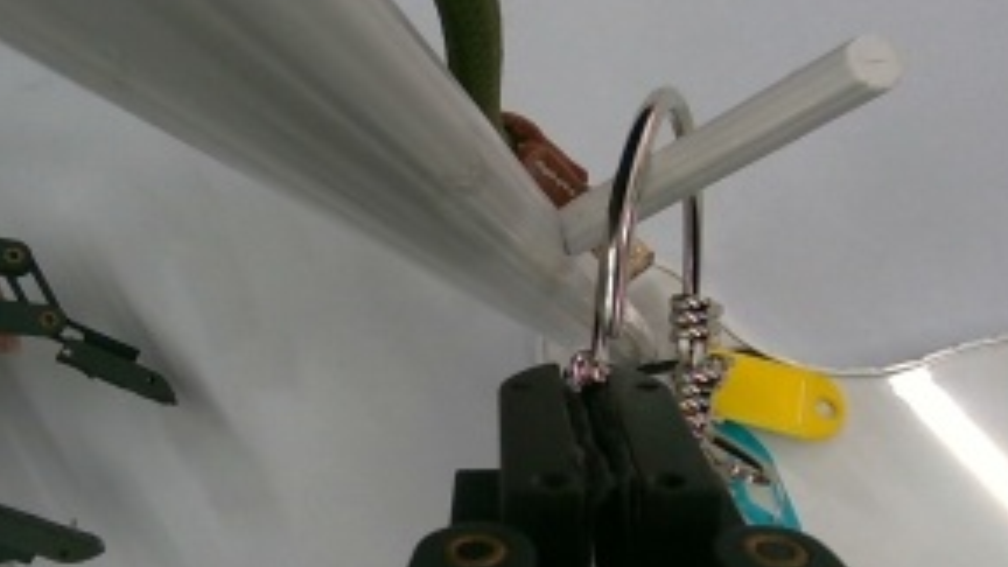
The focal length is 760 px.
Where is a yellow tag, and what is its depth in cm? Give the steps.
Location: (778, 393)
Edges: (772, 433), (791, 366)
Span in the image = √((791 - 772)² + (433 - 366)²) = 70 px
Real span ≈ 2.0 cm
Distance = focal length × real span / span in the image = 760 × 2.0 / 70 = 21.7 cm
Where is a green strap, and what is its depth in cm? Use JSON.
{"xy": [463, 36], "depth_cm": 8.4}
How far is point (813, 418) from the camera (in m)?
0.217
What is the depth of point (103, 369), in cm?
25.1
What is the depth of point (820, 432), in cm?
21.7
